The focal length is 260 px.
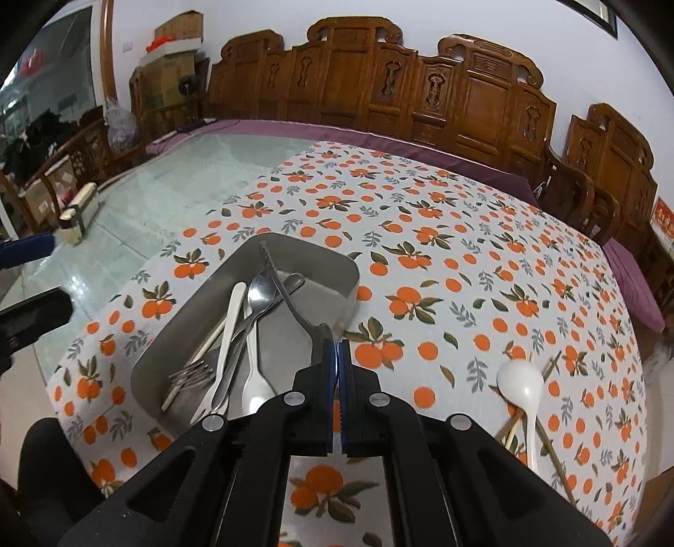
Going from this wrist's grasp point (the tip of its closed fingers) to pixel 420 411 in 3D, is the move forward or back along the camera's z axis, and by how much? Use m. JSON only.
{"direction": "forward", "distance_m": 0.068}

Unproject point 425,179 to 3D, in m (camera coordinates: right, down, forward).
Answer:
(0.193, -0.223, 0.500)

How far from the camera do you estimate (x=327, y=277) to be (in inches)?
10.65

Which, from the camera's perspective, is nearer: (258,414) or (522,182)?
(258,414)

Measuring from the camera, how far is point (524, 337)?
24.6 cm

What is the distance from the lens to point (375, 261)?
318mm

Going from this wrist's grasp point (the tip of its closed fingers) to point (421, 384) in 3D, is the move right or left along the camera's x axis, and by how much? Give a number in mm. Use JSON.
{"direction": "right", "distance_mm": 77}

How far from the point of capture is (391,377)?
22.0 centimetres

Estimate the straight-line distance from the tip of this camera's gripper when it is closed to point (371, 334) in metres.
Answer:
0.13

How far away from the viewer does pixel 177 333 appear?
7.63 inches

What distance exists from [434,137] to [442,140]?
38 mm

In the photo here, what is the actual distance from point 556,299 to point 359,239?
322 millimetres

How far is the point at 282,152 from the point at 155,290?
46.5 centimetres

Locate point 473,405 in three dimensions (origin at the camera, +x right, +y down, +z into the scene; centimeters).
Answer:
(12.8, 11.3, 19.8)

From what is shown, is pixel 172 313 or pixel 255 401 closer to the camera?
pixel 255 401

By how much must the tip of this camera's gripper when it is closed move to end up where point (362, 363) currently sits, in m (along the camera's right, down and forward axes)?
(0.024, 0.036, 0.099)

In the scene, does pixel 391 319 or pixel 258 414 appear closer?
pixel 258 414

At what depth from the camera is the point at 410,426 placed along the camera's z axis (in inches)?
2.60

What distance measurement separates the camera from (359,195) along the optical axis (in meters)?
0.43

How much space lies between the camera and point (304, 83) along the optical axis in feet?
3.64

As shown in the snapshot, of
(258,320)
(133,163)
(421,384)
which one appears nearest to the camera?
(421,384)

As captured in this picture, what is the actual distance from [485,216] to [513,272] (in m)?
0.15

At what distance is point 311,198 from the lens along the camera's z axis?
1.368 ft

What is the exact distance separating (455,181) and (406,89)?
81.6 cm

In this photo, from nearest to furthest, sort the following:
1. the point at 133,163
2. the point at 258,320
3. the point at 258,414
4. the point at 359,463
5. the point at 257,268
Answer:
1. the point at 258,414
2. the point at 359,463
3. the point at 258,320
4. the point at 257,268
5. the point at 133,163

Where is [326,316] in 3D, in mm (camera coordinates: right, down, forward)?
(-9, 33, 259)

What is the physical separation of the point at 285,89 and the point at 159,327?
4.901 ft
